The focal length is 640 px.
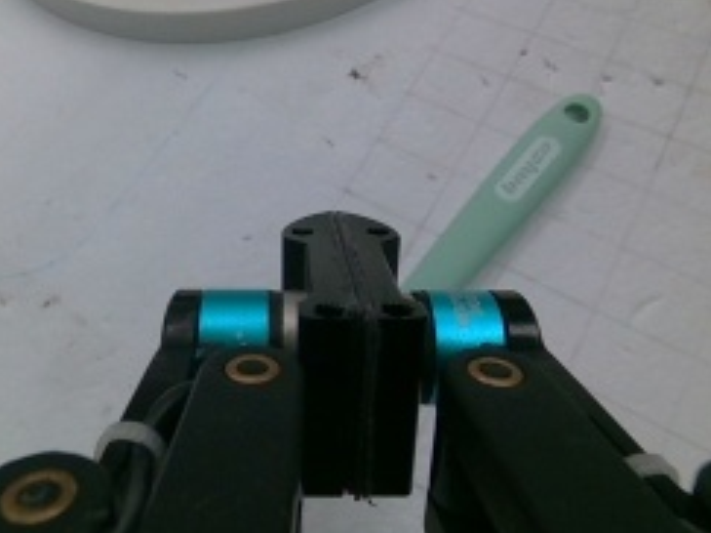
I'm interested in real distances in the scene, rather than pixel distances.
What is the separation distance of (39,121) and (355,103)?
0.333 feet

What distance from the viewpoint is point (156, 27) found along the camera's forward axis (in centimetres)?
19.9

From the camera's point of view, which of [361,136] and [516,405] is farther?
[361,136]

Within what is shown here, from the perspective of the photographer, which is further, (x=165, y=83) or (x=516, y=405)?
(x=165, y=83)

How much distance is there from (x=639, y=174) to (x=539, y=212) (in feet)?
0.099

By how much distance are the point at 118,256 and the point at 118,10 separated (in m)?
0.086

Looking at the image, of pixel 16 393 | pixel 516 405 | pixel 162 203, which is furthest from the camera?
pixel 162 203

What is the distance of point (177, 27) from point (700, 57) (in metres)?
0.161

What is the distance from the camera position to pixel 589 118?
184 millimetres

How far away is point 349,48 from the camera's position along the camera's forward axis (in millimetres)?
202

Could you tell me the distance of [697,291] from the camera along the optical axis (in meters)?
0.168

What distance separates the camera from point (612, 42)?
20.3 centimetres

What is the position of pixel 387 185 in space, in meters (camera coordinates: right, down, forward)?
(0.009, -0.023, 0.181)

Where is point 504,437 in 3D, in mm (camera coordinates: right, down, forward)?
(14, 16, 62)

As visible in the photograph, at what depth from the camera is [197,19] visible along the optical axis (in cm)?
19.6

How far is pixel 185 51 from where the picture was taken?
20.2 cm

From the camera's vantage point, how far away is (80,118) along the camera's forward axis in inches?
7.51
